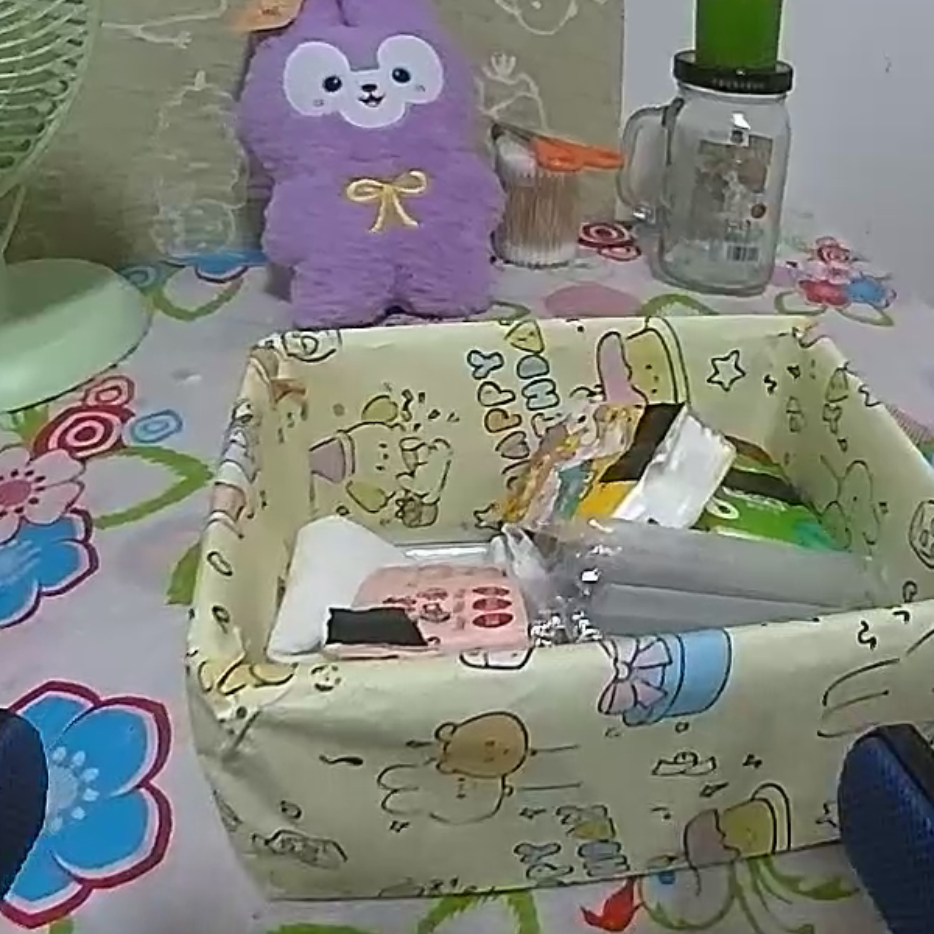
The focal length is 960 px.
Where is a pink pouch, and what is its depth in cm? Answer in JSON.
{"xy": [442, 603], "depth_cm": 21.1}
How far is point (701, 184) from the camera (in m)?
0.53
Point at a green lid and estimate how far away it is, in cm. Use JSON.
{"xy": [740, 25], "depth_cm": 48.1}
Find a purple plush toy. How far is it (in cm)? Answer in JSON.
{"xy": [372, 151], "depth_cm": 49.8}
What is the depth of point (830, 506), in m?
0.29
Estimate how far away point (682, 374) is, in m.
0.32
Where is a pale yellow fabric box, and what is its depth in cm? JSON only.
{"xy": [582, 758], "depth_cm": 19.8}
